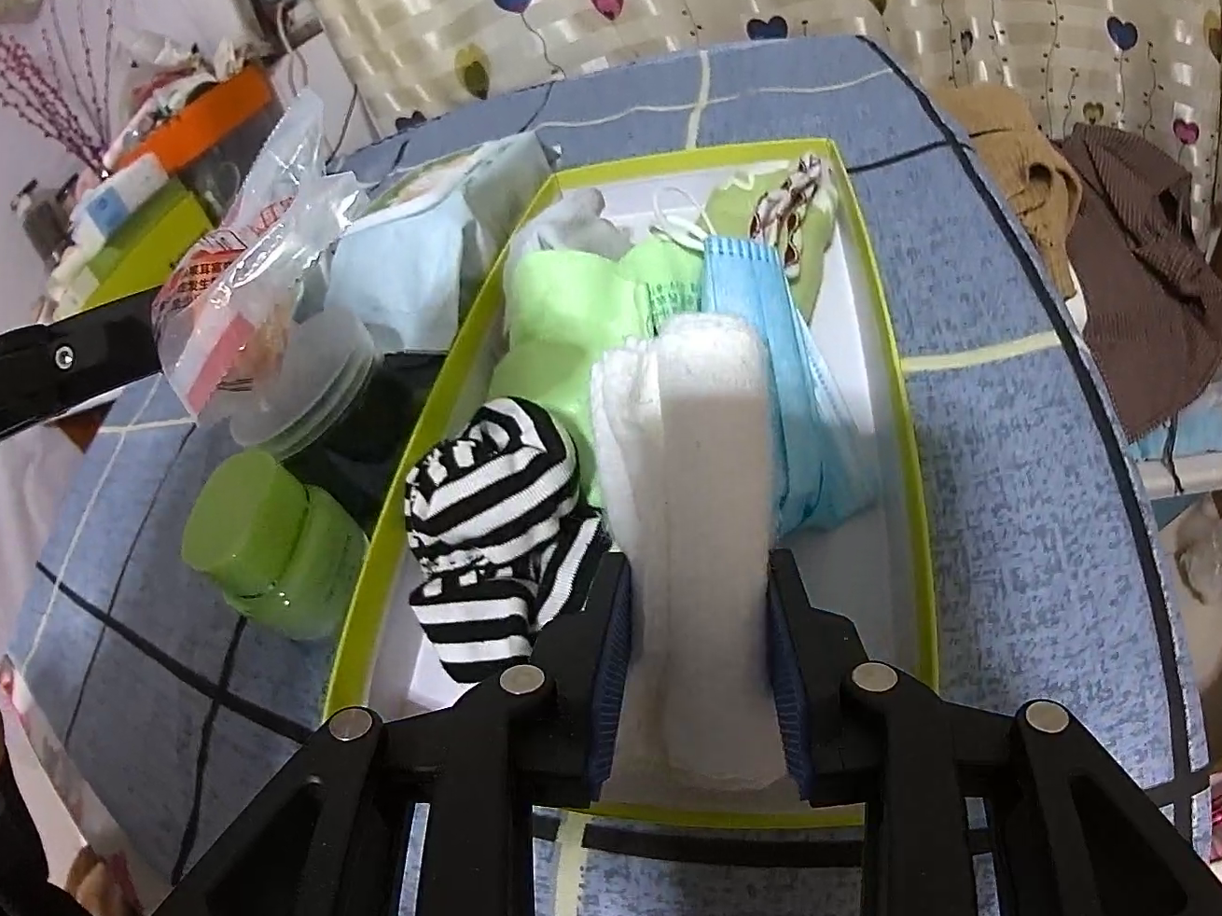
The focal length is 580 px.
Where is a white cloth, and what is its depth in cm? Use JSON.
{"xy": [682, 440], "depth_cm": 12.0}
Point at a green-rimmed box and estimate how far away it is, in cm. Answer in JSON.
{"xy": [868, 571], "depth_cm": 15.2}
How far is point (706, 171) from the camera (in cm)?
27.9
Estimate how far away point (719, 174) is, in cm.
27.9
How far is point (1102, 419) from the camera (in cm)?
15.7
